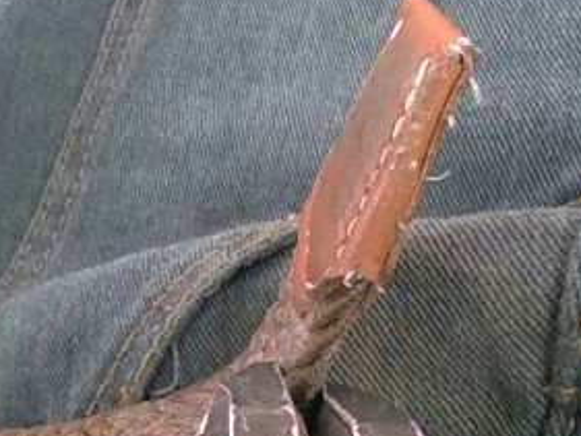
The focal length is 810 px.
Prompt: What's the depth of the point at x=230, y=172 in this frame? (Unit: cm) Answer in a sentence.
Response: The distance between the lens and the point at x=230, y=172 is 17.5 centimeters.

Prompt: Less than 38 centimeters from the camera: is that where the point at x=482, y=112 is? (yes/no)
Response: Yes.

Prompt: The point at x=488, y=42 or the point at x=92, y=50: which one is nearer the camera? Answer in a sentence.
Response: Depth-wise, of the point at x=488, y=42 and the point at x=92, y=50, the nearer is the point at x=488, y=42.

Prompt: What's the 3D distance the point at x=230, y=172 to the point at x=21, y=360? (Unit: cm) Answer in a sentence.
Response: A straight line from the point at x=230, y=172 to the point at x=21, y=360 would be 5.9 centimeters long.

